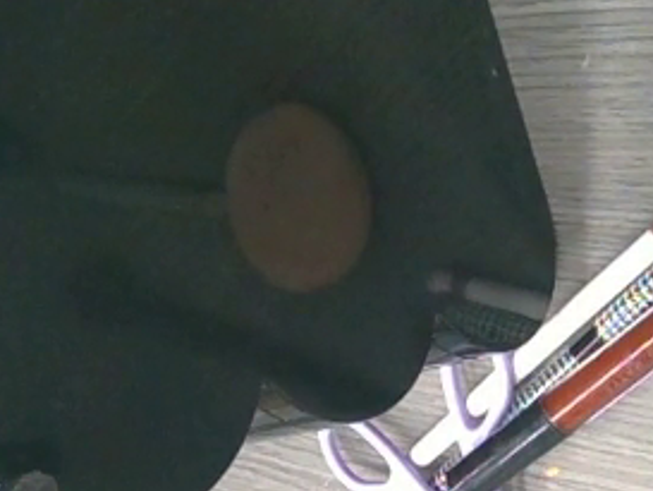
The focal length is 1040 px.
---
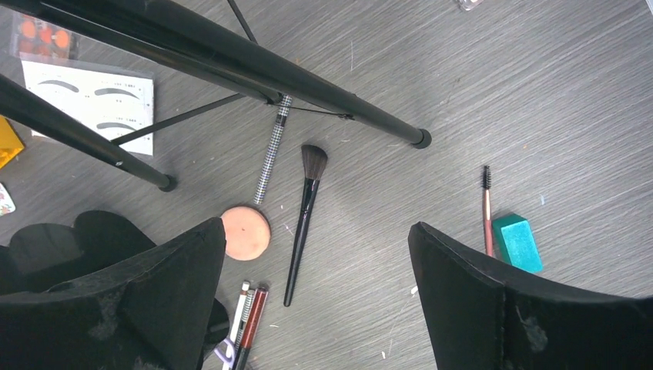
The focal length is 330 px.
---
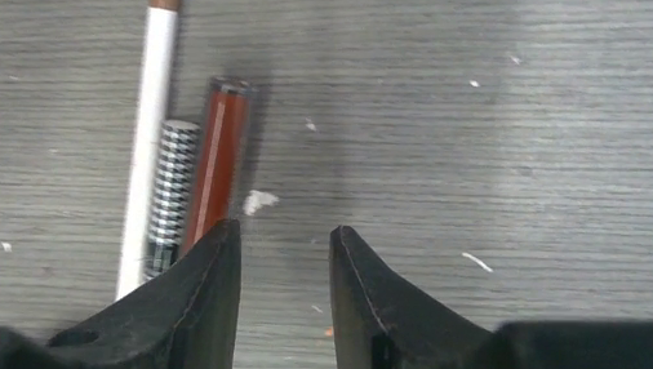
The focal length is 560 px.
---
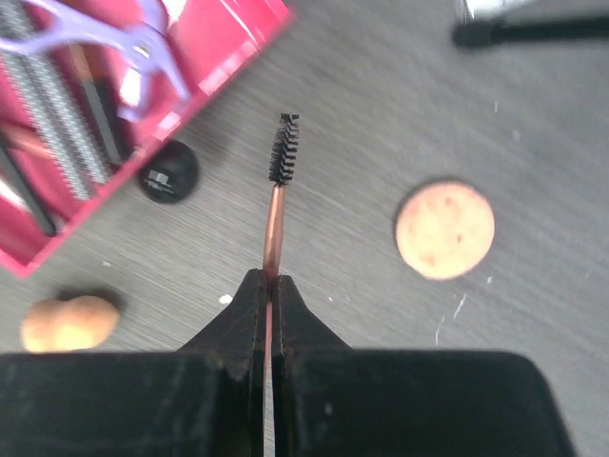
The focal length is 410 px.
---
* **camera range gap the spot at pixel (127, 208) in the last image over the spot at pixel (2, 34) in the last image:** 9.7 cm
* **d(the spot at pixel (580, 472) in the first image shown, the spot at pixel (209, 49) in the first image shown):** 16.6 cm
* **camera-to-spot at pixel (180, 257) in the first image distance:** 18.9 cm
